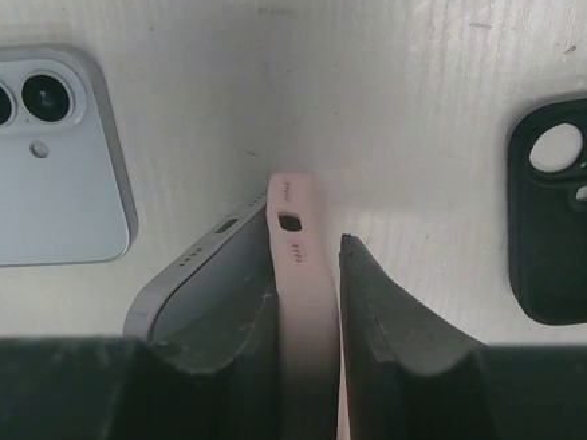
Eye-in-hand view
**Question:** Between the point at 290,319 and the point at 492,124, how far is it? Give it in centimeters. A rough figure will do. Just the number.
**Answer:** 9

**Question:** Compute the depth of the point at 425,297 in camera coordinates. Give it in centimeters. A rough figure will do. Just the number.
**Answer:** 18

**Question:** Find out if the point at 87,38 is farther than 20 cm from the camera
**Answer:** no

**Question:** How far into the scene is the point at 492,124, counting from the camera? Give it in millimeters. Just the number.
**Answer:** 153

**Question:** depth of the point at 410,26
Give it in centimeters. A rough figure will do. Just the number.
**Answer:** 14

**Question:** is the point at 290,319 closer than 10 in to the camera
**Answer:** yes

